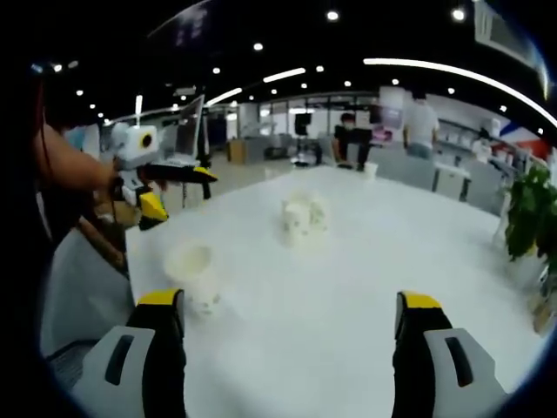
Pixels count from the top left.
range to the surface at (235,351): 182 mm
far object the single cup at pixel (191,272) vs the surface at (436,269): the surface at (436,269)
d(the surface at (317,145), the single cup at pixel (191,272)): 5447 mm
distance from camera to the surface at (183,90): 3904 mm
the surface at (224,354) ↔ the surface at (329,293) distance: 189 mm
